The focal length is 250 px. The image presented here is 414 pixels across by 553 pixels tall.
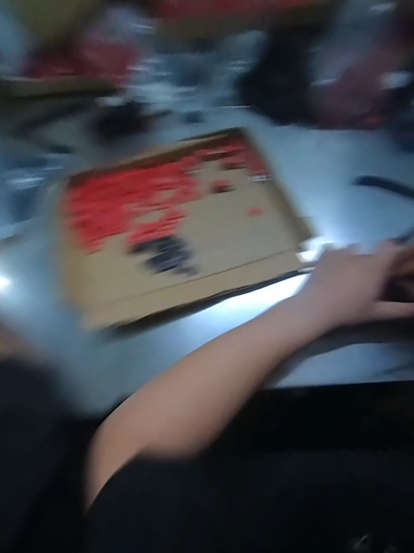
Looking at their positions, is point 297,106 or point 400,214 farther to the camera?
point 400,214

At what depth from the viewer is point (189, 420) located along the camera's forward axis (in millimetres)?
259

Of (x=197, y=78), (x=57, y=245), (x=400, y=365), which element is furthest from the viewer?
(x=197, y=78)

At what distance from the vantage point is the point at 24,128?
1.672ft

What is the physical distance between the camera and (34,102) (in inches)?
20.30

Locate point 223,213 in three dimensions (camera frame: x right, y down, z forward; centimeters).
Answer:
(2.6, -9.6, 38.6)

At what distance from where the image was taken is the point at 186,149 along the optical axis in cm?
41.3

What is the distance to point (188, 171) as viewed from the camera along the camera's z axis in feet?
1.360

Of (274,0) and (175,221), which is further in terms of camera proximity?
(274,0)

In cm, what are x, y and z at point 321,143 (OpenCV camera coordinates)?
(19.6, -22.7, 43.4)

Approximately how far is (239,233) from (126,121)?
0.300 metres

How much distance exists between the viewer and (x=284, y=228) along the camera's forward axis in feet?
1.243

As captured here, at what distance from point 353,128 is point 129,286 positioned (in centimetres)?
46.1

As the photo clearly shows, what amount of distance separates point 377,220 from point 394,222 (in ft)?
0.090

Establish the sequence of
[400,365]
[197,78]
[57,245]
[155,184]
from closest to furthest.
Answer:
[400,365], [57,245], [155,184], [197,78]

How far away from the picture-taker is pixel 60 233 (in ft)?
1.197

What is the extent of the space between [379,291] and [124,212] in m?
0.356

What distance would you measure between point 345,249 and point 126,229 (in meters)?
0.309

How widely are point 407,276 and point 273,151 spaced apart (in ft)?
1.024

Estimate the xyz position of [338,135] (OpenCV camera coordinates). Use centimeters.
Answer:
(22.4, -23.9, 43.1)

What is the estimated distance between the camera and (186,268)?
356 millimetres

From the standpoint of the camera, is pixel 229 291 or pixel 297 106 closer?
pixel 229 291

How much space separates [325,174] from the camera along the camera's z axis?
472mm
